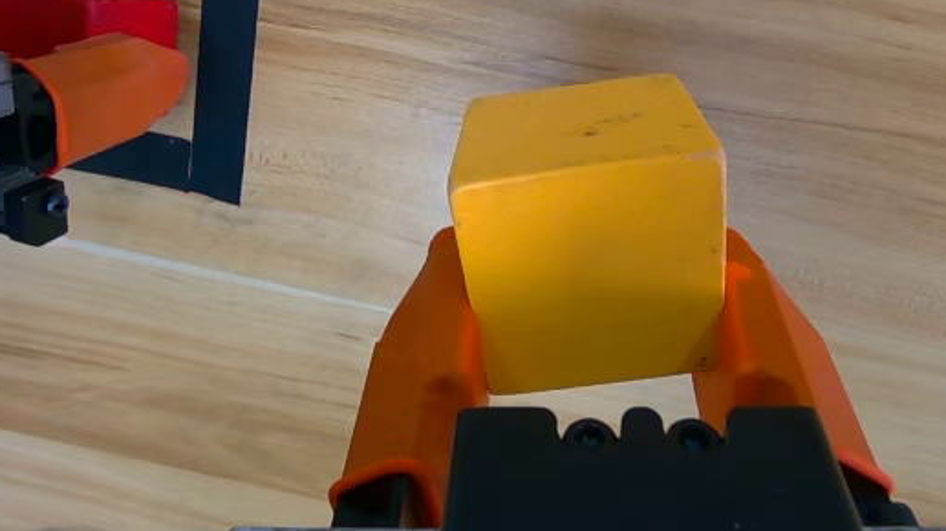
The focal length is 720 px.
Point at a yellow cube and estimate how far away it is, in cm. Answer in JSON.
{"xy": [586, 187], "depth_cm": 11.0}
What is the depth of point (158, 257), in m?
0.27
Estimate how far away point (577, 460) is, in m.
0.08
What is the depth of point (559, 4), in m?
0.24
